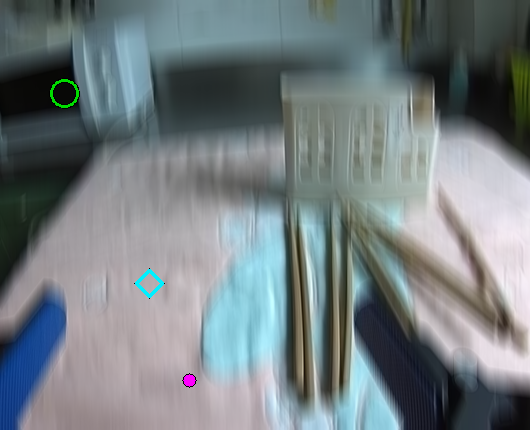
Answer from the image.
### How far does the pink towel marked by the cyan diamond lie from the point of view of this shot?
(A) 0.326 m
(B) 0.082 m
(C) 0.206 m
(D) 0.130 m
(A)

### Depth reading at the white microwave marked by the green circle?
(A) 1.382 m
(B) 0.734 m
(B)

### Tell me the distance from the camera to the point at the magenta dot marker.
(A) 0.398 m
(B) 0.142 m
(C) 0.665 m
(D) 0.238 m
(D)

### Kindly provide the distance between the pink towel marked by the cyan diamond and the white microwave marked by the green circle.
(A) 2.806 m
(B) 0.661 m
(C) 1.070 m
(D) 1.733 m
(B)

